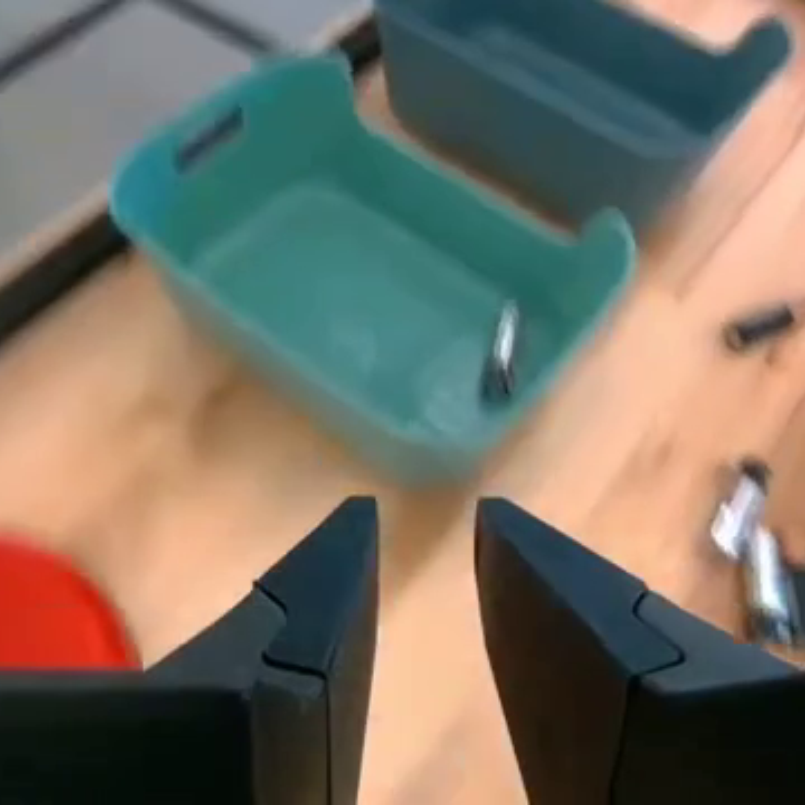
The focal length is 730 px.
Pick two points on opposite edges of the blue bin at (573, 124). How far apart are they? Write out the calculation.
Actual size ~ 20.0 cm
Edges: (390, 92), (732, 126)
Apparent size = sqrt((732 - 390)**2 + (126 - 92)**2) = 344 px
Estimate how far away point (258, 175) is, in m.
0.381
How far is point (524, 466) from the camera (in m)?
0.335
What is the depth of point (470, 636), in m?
0.297
